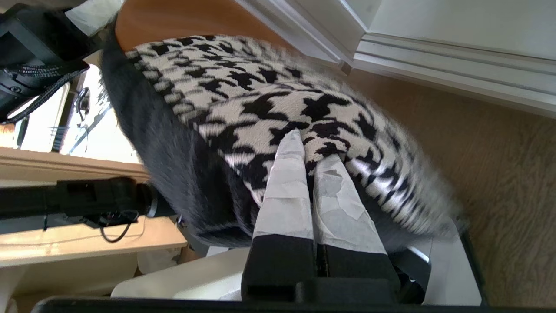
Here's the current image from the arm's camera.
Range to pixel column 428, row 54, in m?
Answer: The depth is 0.734 m.
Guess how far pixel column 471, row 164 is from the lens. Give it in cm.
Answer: The camera is 72.5 cm from pixel column 471, row 164.
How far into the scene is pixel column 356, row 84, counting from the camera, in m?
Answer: Somewhere near 0.945 m.
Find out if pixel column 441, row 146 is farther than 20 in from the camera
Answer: yes
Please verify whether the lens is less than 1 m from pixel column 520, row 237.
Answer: yes
